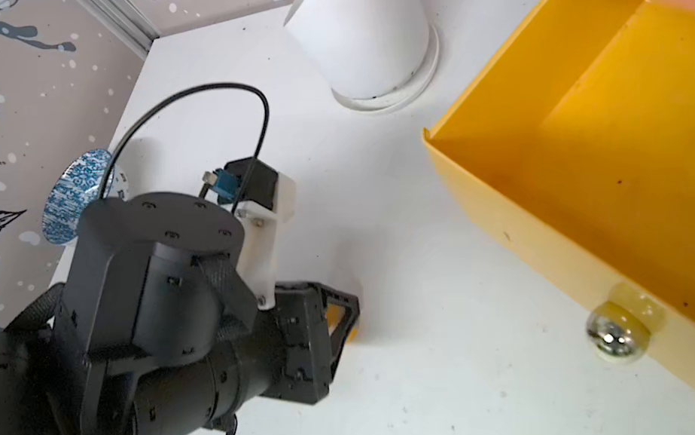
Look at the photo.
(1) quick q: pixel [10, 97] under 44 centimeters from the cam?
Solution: no
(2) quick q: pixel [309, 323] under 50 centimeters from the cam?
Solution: yes
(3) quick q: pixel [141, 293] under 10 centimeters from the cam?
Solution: no
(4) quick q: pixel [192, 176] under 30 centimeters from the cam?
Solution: no
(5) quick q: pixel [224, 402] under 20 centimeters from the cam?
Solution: no
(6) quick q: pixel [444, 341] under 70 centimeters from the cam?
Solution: yes
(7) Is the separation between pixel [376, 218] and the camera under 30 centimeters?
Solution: no
